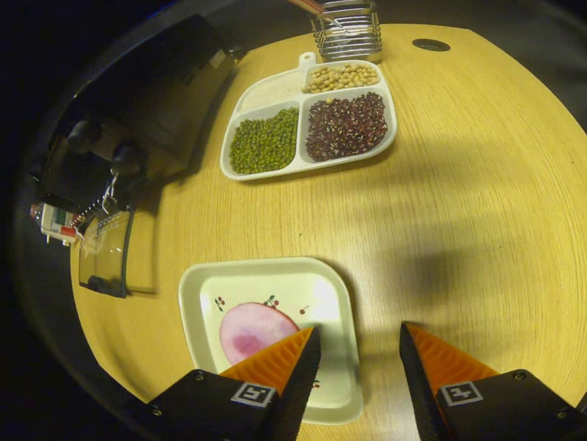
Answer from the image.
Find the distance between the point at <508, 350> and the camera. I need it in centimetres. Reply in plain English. Seen from the camera, the point at <508, 350> lies at a depth of 8.3 cm.
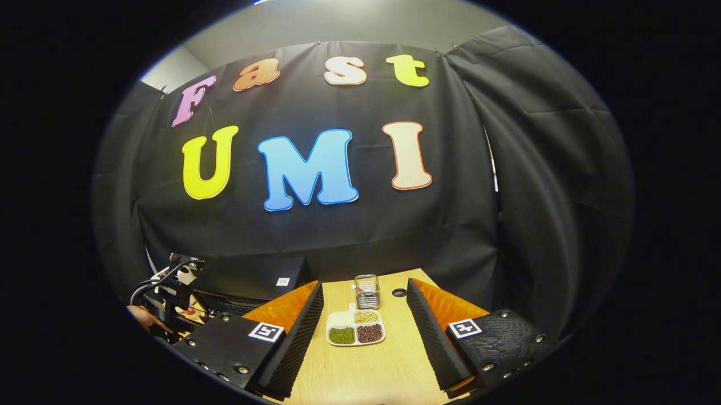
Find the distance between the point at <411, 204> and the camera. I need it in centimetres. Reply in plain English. Seen from the camera, the point at <411, 204> lies at a depth of 70.4 cm.
